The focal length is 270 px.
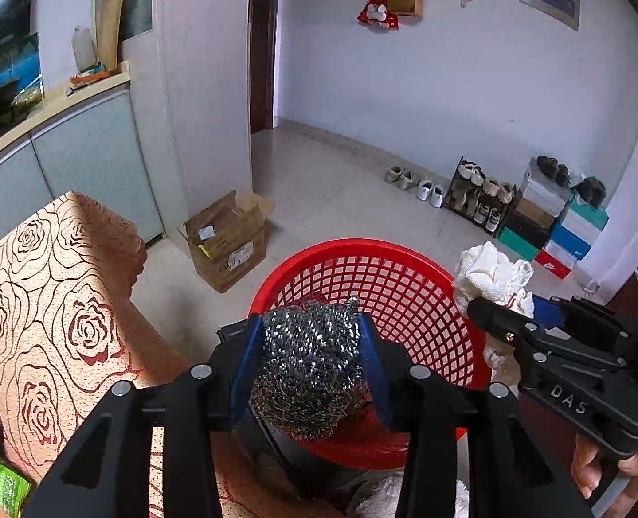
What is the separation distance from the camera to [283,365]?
0.336ft

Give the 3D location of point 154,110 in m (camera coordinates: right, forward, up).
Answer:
(-0.475, 0.604, 0.435)

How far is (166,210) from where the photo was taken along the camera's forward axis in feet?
3.132

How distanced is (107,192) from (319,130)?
1.628 metres

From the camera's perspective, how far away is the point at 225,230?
883 millimetres

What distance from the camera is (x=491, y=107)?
1.168 meters

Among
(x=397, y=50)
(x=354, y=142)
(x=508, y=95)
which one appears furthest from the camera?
(x=354, y=142)

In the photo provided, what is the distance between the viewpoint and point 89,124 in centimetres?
56.1

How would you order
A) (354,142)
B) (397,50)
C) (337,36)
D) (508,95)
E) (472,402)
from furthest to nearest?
(354,142)
(337,36)
(397,50)
(508,95)
(472,402)

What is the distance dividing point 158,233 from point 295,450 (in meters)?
1.118

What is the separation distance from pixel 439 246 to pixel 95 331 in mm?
1383

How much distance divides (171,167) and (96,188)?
0.329 meters

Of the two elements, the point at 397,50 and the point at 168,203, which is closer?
the point at 168,203

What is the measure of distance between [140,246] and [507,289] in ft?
1.945

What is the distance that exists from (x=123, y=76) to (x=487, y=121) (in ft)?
5.816

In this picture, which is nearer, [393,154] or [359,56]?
[359,56]

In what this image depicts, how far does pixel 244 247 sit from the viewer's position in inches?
38.03

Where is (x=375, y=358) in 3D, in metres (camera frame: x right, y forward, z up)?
(0.020, 0.090, -0.035)

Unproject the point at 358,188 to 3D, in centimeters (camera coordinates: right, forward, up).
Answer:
(22.9, 155.1, 40.7)

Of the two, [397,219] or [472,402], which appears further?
[397,219]

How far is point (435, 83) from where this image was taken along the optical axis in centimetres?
128.0

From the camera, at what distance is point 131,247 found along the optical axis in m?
0.449

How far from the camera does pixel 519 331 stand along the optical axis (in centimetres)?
11.0
